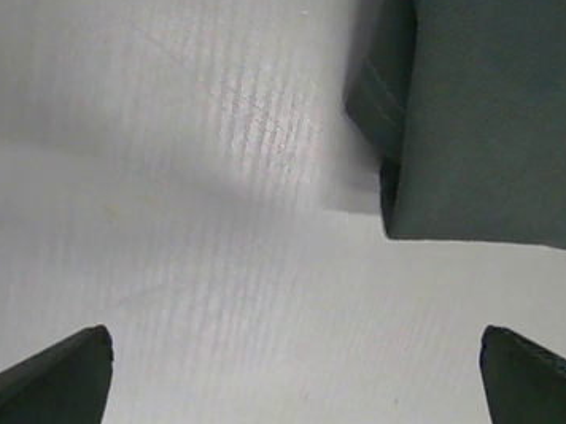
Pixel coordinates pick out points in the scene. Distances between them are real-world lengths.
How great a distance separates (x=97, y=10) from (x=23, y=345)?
0.102m

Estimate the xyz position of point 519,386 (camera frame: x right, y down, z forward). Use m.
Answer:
(0.046, 0.034, 0.120)

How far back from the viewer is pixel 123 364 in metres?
0.206

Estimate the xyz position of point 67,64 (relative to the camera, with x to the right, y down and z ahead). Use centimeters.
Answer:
(-6.0, -4.1, 18.0)

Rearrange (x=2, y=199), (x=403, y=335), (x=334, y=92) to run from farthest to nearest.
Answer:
(x=403, y=335)
(x=334, y=92)
(x=2, y=199)

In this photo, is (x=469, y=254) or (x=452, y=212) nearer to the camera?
(x=452, y=212)

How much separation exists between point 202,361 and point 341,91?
0.336 feet

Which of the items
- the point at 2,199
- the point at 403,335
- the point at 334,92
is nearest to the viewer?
the point at 2,199

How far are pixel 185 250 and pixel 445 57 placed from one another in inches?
3.99

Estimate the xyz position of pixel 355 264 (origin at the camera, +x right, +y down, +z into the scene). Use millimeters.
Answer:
(26, 19, 227)

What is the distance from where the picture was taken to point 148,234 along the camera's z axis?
19.9 centimetres

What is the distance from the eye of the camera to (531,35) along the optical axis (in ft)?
0.658

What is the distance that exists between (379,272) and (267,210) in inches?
1.99

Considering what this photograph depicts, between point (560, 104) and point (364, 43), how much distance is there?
67 millimetres

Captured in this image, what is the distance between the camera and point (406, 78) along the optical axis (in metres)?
0.203

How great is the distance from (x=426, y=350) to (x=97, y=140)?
0.148 meters

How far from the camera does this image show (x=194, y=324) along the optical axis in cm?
21.1

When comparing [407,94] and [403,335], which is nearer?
[407,94]

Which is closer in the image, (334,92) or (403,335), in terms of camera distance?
(334,92)

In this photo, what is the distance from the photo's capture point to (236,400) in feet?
0.735

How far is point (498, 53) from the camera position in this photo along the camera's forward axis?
7.82 inches

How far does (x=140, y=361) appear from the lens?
20.8 cm

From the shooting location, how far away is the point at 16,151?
0.181m
